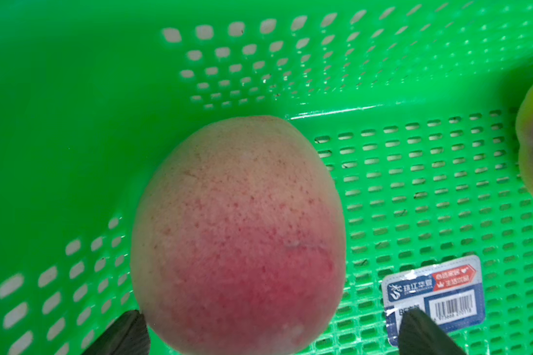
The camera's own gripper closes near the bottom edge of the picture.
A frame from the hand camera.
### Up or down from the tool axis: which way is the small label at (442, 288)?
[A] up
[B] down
[B]

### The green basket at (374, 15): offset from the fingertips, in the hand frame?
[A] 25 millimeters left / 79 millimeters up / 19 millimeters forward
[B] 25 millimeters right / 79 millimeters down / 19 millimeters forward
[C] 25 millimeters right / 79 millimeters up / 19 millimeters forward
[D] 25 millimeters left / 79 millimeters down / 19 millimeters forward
[C]

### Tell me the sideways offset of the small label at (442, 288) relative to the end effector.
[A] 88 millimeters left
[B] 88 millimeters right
[B]

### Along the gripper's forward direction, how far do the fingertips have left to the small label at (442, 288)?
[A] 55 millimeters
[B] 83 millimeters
[A]

